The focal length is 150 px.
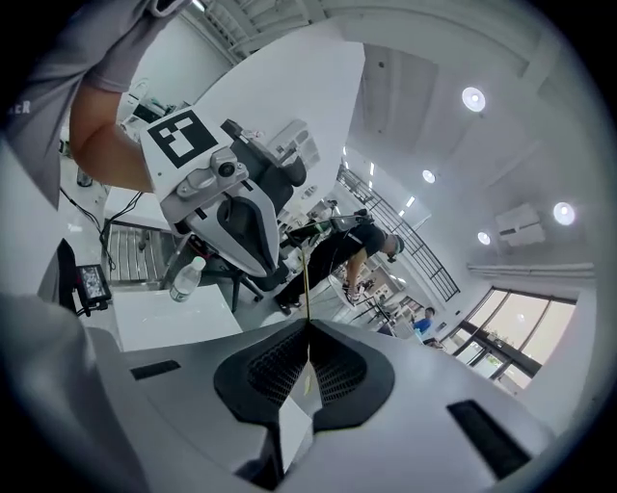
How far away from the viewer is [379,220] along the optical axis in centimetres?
570.5

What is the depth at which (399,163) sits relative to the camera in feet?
16.915

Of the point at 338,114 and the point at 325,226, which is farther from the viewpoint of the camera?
the point at 338,114

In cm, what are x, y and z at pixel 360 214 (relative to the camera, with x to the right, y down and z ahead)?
(47.0, -30.1, 130.7)

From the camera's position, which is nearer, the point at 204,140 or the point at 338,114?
the point at 204,140

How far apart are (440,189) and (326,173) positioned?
15.342 feet

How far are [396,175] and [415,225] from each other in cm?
239.1

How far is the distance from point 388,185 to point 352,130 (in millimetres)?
3190

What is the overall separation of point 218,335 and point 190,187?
54.0 cm

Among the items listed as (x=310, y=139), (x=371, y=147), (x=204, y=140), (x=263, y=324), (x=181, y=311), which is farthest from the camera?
(x=371, y=147)

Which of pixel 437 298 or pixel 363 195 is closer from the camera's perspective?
pixel 437 298

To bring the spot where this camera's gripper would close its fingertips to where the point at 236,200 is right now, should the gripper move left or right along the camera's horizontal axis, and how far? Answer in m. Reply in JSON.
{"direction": "left", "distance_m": 0.077}

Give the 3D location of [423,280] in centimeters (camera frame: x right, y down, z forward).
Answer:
(450.3, 136.3, 483.6)

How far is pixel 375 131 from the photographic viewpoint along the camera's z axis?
5.060 metres

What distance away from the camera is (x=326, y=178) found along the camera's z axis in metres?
4.004

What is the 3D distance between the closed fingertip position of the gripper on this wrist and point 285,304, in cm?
168.2

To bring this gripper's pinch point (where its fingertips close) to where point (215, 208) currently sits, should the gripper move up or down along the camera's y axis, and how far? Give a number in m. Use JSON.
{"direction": "up", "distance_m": 0.092}

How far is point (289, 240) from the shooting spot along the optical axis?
4.532 feet

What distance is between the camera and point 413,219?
5689mm

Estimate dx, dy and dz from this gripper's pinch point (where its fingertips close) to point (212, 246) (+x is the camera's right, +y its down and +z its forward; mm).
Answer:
(-92, -52, 26)

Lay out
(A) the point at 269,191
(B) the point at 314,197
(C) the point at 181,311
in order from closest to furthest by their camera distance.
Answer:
(C) the point at 181,311, (A) the point at 269,191, (B) the point at 314,197

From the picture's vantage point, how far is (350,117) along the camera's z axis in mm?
2596

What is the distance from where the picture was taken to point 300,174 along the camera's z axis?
108.7 centimetres

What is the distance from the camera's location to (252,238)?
16.8cm

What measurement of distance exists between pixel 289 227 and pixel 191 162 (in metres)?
4.226

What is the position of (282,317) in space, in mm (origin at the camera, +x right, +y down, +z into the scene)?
(-306, 809, 1548)

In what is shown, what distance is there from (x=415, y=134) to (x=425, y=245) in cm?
444.2
